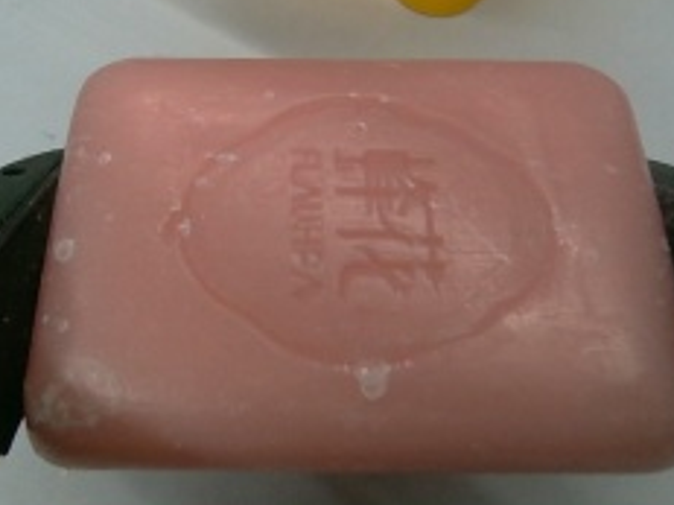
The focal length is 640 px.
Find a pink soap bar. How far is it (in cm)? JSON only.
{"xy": [360, 284], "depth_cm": 7.1}
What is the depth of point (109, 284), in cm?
7.2
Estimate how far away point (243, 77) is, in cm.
8.5
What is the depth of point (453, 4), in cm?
17.4
